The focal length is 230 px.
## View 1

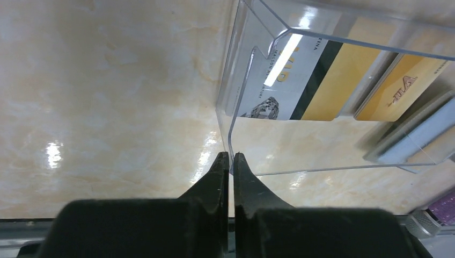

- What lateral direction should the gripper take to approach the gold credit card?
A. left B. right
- B
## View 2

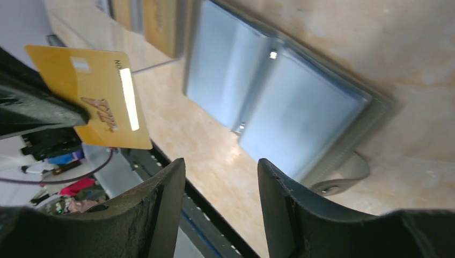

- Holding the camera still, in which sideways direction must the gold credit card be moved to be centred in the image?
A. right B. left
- A
